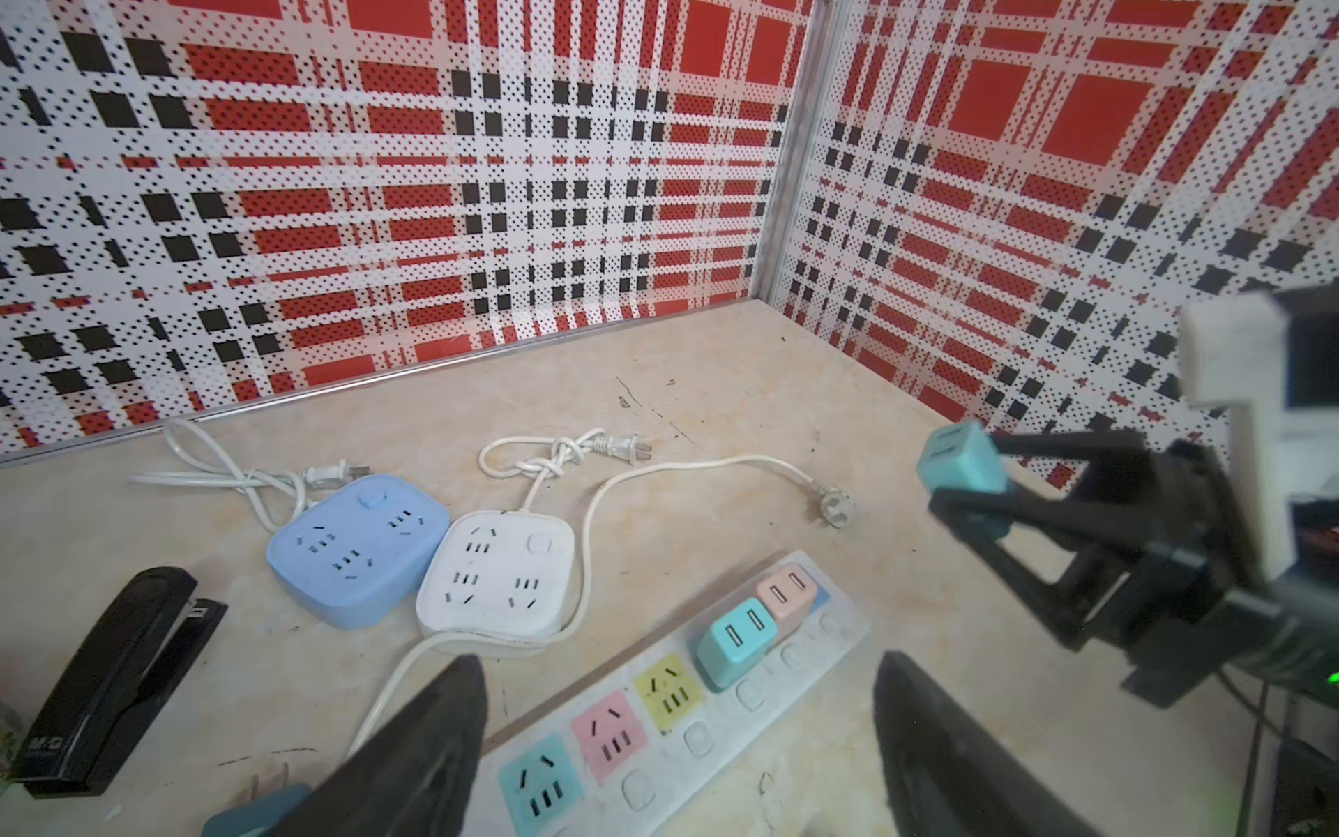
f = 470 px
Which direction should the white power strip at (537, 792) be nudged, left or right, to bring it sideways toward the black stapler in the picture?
left
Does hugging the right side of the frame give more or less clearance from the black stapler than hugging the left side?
more
